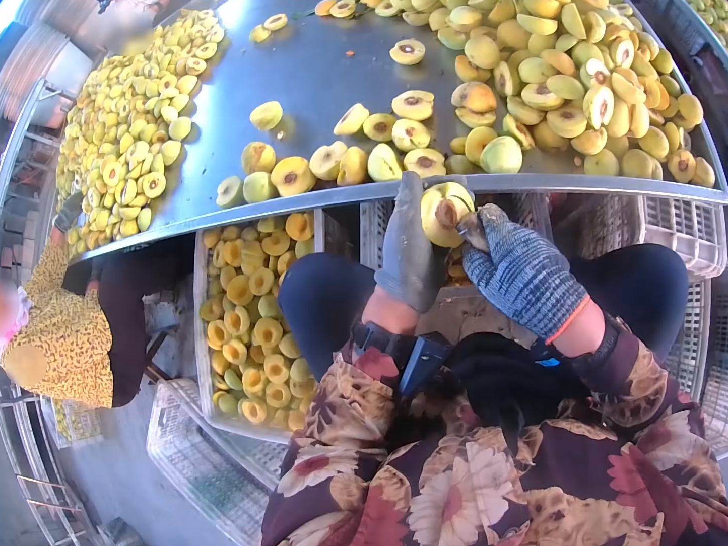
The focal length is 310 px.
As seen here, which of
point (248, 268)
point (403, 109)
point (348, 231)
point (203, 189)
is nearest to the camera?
point (403, 109)

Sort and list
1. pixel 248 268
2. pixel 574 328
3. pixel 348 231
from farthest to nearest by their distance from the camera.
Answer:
pixel 348 231 → pixel 248 268 → pixel 574 328

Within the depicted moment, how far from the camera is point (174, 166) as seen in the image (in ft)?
1.990

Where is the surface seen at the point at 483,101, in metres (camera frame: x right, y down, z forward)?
(0.170, -0.255, 0.380)

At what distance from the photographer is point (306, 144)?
50.6 centimetres

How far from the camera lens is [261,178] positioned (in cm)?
45.6

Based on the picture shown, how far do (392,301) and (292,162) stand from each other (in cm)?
28.8

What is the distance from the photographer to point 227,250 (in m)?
0.663

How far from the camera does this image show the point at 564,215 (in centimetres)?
62.7

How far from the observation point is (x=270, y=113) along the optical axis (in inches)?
19.18

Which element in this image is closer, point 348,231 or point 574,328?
point 574,328

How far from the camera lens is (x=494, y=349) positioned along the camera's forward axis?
15.79 inches

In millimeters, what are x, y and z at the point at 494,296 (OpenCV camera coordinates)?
(114, 20, 255)

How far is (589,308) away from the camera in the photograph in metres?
0.218

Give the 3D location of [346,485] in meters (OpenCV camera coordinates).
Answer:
(-0.017, 0.179, 0.218)

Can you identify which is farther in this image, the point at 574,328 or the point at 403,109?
the point at 403,109

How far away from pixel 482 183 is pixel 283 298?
0.308 metres

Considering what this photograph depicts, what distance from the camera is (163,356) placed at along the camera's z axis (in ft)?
3.445

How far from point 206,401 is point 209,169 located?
544mm

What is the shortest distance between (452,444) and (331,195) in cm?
34.3

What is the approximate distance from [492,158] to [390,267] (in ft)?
0.713

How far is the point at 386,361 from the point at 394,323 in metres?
0.038
